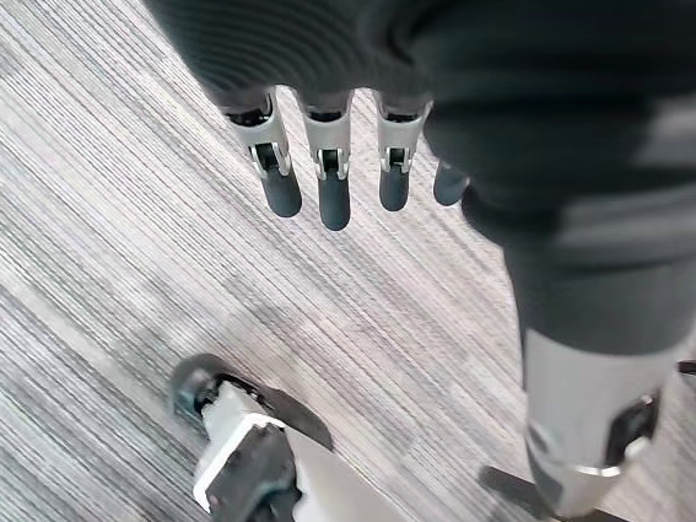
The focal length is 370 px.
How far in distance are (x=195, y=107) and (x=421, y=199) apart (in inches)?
11.78

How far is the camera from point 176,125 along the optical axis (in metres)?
0.444

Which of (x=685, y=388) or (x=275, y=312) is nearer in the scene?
(x=275, y=312)

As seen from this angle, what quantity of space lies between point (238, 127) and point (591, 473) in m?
0.124

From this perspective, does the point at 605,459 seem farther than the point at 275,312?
No

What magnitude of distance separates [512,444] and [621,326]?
19.29 inches

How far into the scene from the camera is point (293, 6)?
2.29 inches

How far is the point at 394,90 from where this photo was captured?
0.075 metres

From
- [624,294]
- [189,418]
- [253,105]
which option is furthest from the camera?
[189,418]

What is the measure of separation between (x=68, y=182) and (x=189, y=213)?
12.2 cm

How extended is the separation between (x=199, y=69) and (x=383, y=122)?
7.4 cm

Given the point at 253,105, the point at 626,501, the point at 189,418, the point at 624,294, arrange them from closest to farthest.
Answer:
the point at 624,294, the point at 253,105, the point at 189,418, the point at 626,501

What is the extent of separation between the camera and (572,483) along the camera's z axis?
0.217 ft

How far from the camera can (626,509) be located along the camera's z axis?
458 millimetres

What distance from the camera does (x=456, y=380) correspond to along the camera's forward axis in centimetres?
45.3

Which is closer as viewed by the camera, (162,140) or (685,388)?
(162,140)

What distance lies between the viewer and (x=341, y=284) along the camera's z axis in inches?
17.54

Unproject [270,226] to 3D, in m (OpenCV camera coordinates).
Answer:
(-0.091, -0.040, 0.442)

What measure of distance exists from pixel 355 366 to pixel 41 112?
43.9cm

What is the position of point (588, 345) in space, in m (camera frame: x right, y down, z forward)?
(0.037, 0.013, 0.054)

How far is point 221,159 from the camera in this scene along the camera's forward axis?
0.448 m

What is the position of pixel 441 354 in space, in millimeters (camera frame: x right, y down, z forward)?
(118, 118, 455)

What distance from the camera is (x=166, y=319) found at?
1.307 ft
